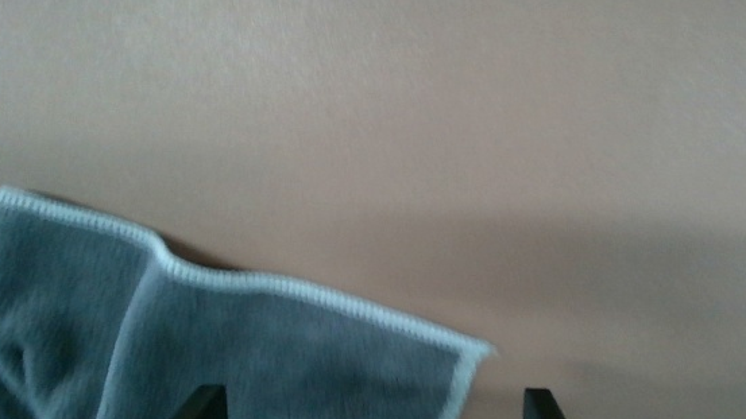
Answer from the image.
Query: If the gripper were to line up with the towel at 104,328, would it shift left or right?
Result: Hmm, left.
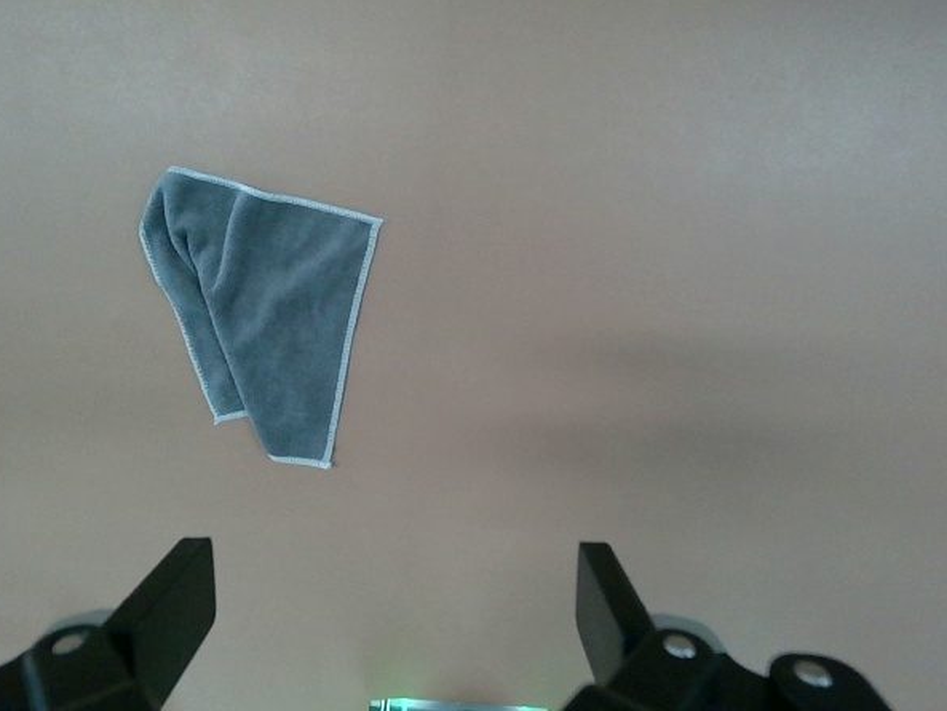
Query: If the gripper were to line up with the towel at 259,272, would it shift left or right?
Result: Hmm, left.
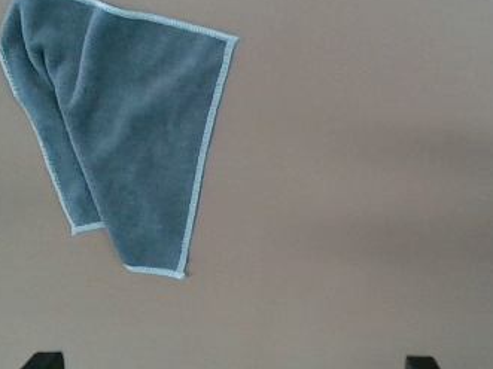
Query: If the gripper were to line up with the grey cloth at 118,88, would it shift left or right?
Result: Hmm, left.
